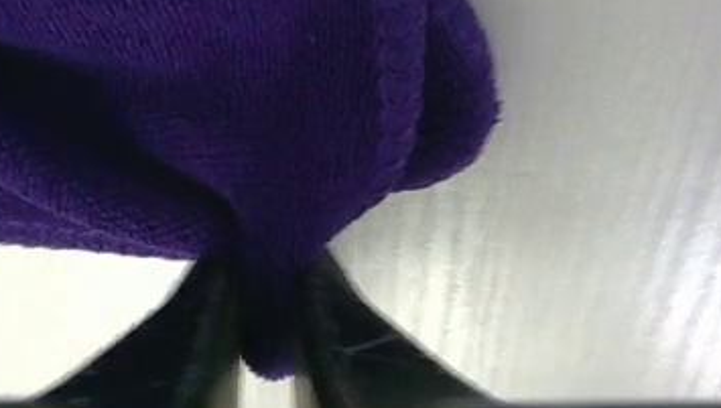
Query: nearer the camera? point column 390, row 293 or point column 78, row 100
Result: Point column 78, row 100.
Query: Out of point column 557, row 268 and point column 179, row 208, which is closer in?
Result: Point column 179, row 208.
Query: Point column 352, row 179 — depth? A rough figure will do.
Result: Approx. 12 centimeters.
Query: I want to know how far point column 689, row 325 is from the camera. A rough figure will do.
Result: Approx. 16 centimeters.
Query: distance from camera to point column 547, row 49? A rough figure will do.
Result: Approx. 13 centimeters.
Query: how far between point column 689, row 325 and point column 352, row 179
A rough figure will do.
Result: Approx. 8 centimeters.
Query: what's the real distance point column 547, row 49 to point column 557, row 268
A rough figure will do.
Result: Approx. 4 centimeters.
